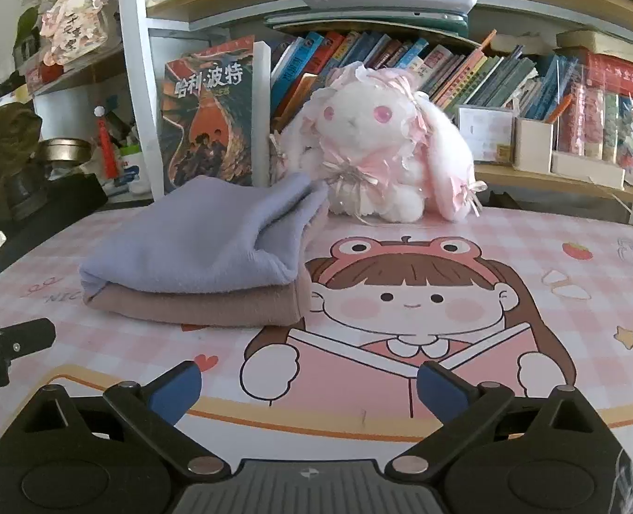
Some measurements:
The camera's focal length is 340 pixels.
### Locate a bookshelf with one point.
(481, 79)

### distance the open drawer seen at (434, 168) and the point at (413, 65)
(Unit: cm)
I don't see the open drawer anywhere in the frame.

